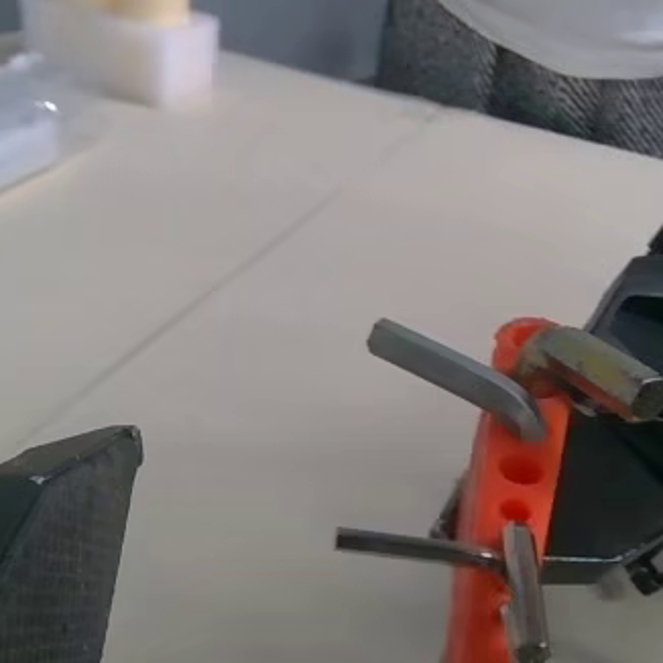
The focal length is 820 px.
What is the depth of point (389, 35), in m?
0.798
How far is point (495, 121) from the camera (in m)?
0.701
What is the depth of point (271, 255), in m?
0.419
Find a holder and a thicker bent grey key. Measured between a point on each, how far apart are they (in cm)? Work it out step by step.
Holder: at (507, 594), depth ≈ 9.5 cm
Thicker bent grey key: at (456, 365), depth ≈ 9.7 cm
Offset across the image ≈ 2.8 cm
Depth offset = 9.7 - 9.5 = 0.2 cm
Distance = √(offset across the image² + depth offset²) = √(2.8² + 0.2²) = 2.8 cm
